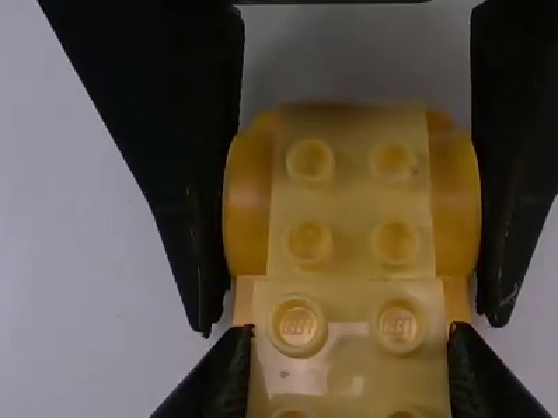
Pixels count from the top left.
In the gripper's camera frame: up or down to point at the car seen at x=351, y=191? Reply in plain English.

Shift up.

What advance is still needed to bring the fingertips level with the car seen at x=351, y=191 in cm? Reply in plain English.

Still 2.2 cm.

